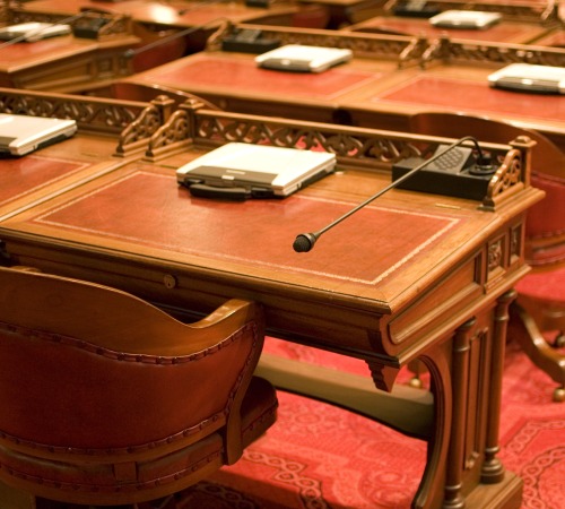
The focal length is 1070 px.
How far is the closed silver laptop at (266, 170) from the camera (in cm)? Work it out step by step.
Opposite edges: (181, 166), (323, 176)
Real size ≈ 35.6 cm
Size in pixels = √((323 − 181)² + (176 − 166)²) = 142 px
Depth = focal length × real size / size in pixels = 1070 × 35.6 / 142 = 268.3 cm
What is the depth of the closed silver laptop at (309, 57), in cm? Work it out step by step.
Opposite edges: (258, 55), (347, 61)
Real size ≈ 35.7 cm
Size in pixels = √((347 − 258)² + (61 − 55)²) = 89 px
Depth = focal length × real size / size in pixels = 1070 × 35.7 / 89 = 429.2 cm
